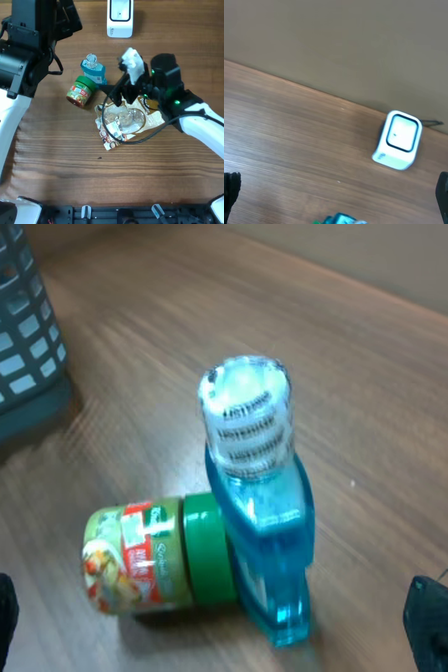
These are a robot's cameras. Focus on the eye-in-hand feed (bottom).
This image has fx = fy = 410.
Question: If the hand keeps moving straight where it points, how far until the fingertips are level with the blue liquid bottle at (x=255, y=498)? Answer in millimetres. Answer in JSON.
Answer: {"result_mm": 57}

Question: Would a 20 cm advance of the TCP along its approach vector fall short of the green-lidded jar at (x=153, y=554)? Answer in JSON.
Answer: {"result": false}

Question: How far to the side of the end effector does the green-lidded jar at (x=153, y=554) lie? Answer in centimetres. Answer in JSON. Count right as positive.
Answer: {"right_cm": -3.2}

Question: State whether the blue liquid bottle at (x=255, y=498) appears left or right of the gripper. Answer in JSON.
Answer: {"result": "right"}

